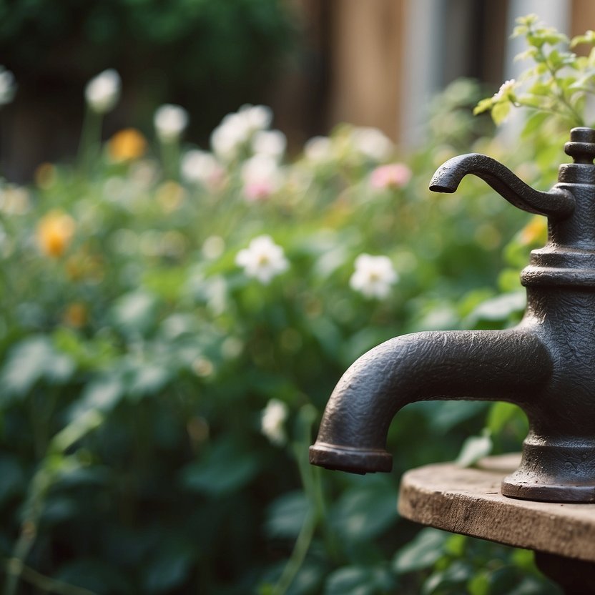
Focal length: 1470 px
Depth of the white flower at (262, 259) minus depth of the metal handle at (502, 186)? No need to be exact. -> 0.7 meters.
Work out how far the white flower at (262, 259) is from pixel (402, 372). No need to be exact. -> 0.7 meters.
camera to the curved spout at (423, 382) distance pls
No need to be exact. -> 0.9 meters.
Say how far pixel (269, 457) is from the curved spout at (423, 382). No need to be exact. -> 0.8 meters.
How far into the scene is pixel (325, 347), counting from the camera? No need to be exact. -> 1.7 meters.
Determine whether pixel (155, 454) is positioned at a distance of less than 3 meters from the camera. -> Yes.
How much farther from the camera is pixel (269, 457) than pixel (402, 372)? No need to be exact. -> 0.8 meters.
